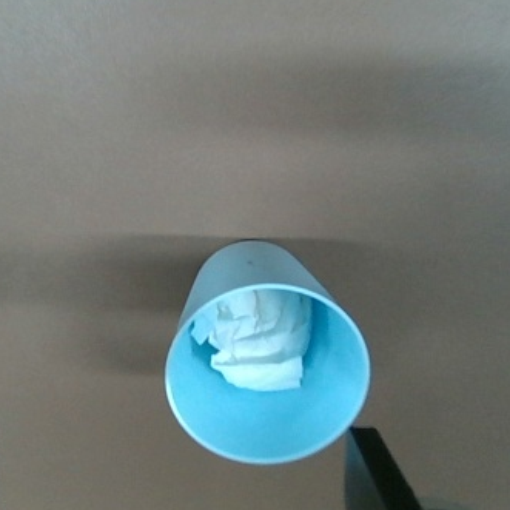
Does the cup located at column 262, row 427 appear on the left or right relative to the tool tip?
right
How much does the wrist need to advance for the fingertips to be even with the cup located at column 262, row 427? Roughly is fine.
0.09 metres
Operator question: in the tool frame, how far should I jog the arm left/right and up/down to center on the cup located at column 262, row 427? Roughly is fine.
right by 0.03 metres, down by 0.03 metres
